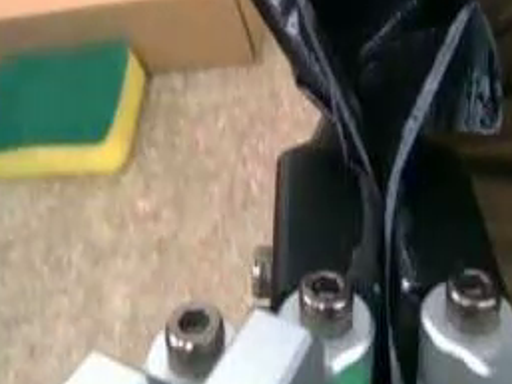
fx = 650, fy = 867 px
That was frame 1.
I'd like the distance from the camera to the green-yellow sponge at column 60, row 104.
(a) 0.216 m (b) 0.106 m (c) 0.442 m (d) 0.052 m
c
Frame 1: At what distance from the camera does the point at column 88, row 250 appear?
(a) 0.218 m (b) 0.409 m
b
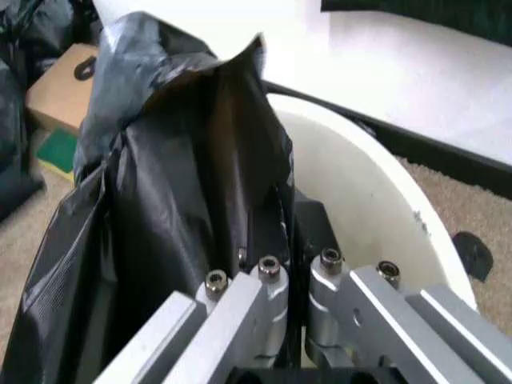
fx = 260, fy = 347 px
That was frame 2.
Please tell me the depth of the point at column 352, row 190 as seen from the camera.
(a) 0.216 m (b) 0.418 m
a
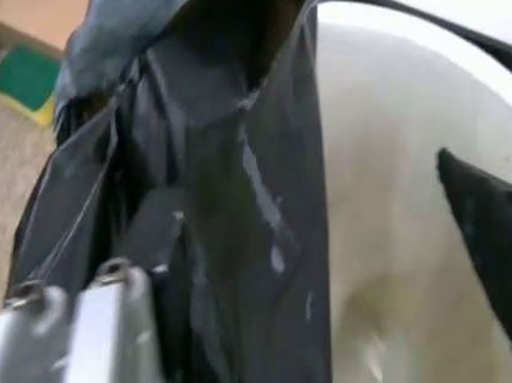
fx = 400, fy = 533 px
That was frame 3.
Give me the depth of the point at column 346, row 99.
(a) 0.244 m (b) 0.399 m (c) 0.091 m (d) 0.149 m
a
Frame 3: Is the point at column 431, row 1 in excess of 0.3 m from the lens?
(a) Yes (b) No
a
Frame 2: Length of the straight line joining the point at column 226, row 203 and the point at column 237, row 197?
0.007 m
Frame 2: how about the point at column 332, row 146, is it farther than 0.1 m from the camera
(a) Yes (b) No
a
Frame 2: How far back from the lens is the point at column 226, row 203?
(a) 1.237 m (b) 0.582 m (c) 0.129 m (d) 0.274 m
c
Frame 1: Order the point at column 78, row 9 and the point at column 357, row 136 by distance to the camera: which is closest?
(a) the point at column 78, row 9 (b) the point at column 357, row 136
b
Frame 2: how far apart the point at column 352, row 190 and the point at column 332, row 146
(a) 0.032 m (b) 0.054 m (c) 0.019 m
a
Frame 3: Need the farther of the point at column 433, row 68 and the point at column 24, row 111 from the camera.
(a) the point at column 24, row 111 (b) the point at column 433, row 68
a
